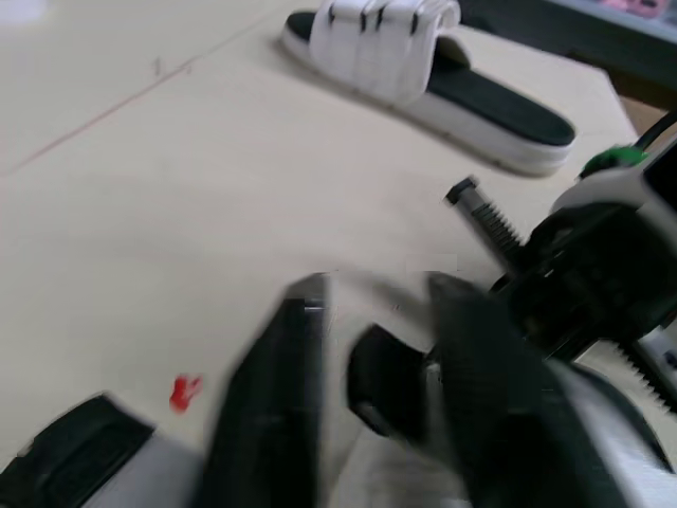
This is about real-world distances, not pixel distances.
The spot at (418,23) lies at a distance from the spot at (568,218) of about 0.213 m.
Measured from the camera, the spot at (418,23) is 0.299 m away.
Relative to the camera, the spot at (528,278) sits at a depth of 0.151 m.
